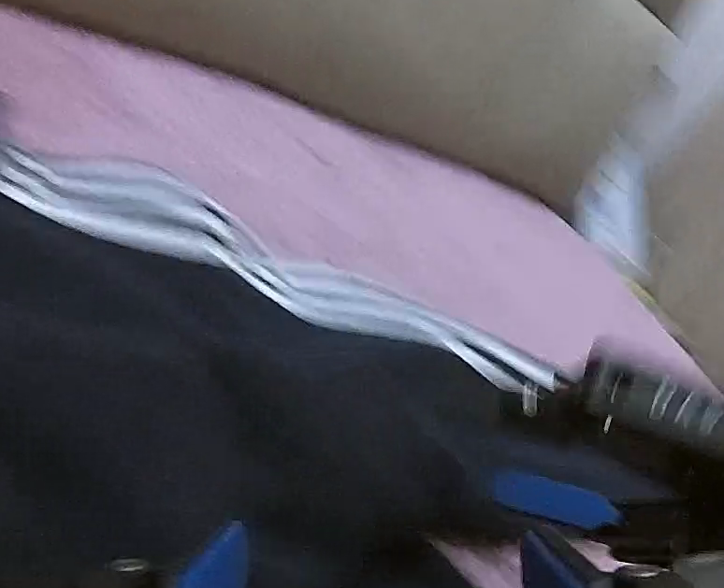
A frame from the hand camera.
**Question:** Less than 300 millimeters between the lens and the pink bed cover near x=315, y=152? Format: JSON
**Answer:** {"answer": false}

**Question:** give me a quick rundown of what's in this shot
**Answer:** A dark piece of fabric with white stripes along its edge lies on a pink surface, with a beige area behind it. Black gripper parts with blue pads show at the bottom and lower right. The picture is blurry, and there's a whitish blurred thing at the upper right.

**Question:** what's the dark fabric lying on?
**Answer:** a pink, cloth-like surface

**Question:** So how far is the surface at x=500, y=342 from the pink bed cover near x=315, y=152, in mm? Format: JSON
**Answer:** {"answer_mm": 242}

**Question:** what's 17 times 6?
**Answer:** 102

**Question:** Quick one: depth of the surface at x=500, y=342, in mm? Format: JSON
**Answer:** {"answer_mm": 505}

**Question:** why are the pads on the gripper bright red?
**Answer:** They aren't red, the pads are blue.

